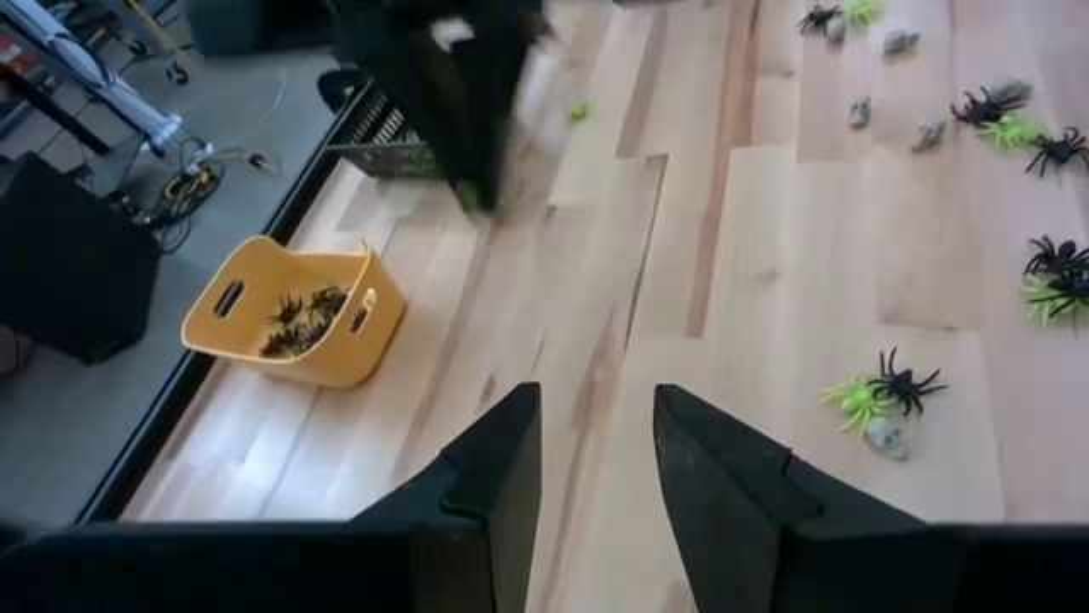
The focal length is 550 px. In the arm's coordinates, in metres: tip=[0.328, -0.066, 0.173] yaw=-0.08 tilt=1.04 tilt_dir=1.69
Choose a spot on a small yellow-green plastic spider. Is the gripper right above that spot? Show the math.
Small yellow-green plastic spider: at (860, 402)
Where the gripper would land: (700, 587)
Error right in the image ≈ 0.087 m
Error up in the image ≈ 0.073 m
Image right, in the arm's axes = (cos(yaw), sin(yaw)) = (cos(-0.08), sin(-0.08)) = (0.997, -0.080)
Image up, in the arm's axes = (-sin(yaw), cos(yaw)) = (0.080, 0.997)
Move = error right * image right + error up * image up = 0.087 * (0.997, -0.080) + 0.073 * (0.080, 0.997) = (0.093, 0.066) m
New position = tip + move = (0.328, -0.066) + (0.093, 0.066) = (0.421, 0.000) m
Distance to move = sqrt(0.093^2 + 0.066^2) = 0.114 m
Lined up (within 0.02 m)? 0.114 >= 0.02, so no
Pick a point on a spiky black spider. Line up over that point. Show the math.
Spiky black spider: at (980, 111)
Where the gripper would land: (700, 587)
Error right in the image ≈ 0.206 m
Error up in the image ≈ 0.242 m
Image right, in the arm's axes = (cos(yaw), sin(yaw)) = (cos(-0.08), sin(-0.08)) = (0.997, -0.080)
Image up, in the arm's axes = (-sin(yaw), cos(yaw)) = (0.080, 0.997)
Move = error right * image right + error up * image up = 0.206 * (0.997, -0.080) + 0.242 * (0.080, 0.997) = (0.225, 0.225) m
New position = tip + move = (0.328, -0.066) + (0.225, 0.225) = (0.553, 0.159) m
Distance to move = sqrt(0.225^2 + 0.225^2) = 0.318 m
Lined up before the move (within 0.02 m)? 0.318 >= 0.02, so no
